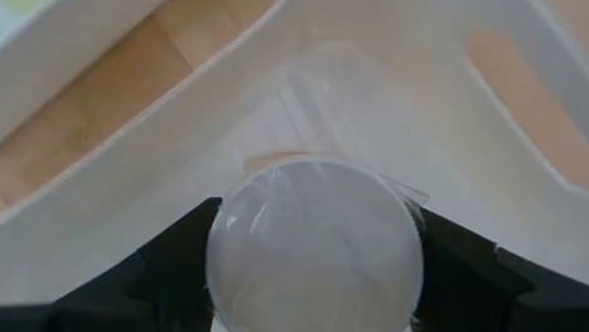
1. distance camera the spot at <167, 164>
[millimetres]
161 millimetres
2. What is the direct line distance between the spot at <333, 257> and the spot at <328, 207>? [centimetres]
1.0 centimetres
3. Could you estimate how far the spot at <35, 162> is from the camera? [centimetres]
15.8 centimetres
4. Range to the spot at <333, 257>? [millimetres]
84 millimetres
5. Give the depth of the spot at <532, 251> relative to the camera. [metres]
0.174 metres
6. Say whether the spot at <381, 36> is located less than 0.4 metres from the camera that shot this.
yes
